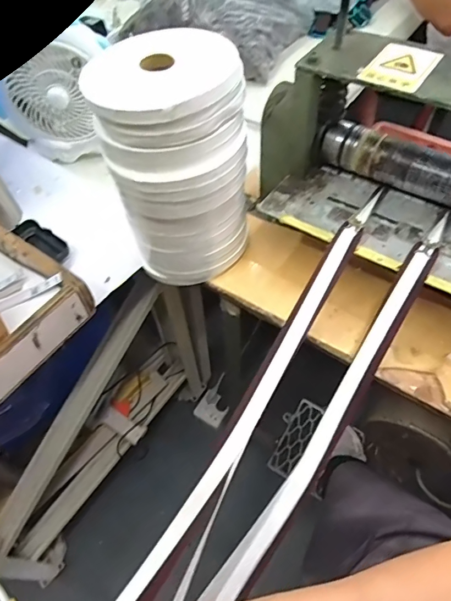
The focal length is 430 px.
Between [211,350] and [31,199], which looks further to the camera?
[211,350]

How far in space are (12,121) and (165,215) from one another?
543 mm

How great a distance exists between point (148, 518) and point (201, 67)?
114.2cm

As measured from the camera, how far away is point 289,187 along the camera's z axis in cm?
61.4

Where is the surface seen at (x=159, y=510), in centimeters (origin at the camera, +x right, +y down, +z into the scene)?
(-18.2, 58.3, 120.6)

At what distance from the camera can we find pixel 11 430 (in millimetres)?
847

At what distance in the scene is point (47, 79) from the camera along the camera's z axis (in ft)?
2.553

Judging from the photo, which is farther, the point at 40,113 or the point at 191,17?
the point at 191,17

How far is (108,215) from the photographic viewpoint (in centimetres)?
74.8

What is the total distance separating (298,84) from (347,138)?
10.7cm

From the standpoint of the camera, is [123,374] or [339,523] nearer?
[339,523]

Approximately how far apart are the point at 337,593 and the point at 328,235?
39.4 centimetres

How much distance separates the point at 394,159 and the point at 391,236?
10.3cm

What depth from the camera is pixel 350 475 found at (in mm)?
666

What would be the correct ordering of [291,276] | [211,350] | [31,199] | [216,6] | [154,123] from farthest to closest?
[211,350], [216,6], [31,199], [291,276], [154,123]

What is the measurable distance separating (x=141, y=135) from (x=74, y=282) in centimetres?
22.9

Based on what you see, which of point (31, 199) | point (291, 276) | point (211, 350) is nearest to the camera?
point (291, 276)

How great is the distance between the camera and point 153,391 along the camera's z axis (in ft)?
3.672

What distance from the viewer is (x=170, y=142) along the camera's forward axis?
0.443 meters

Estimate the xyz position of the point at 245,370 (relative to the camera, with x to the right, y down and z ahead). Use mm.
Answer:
(58, 210, 1301)

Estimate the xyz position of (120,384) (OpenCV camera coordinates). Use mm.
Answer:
(-273, 219, 1133)

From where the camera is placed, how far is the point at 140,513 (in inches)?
47.15

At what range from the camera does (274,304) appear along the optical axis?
61.5 centimetres
